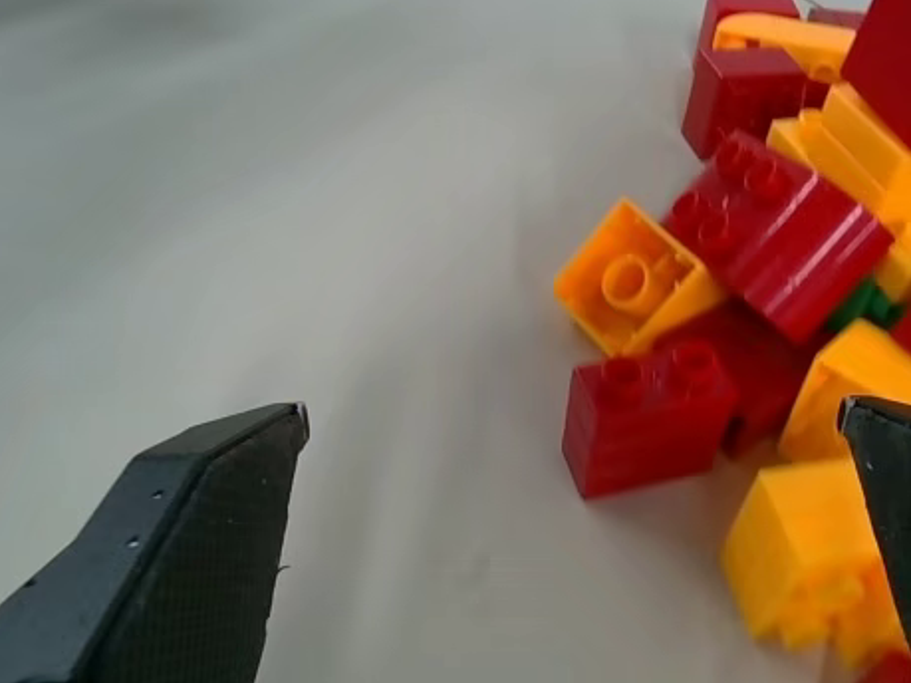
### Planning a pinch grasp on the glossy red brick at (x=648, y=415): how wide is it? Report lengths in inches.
1.4 inches

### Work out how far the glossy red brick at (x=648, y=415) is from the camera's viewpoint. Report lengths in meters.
0.151 meters

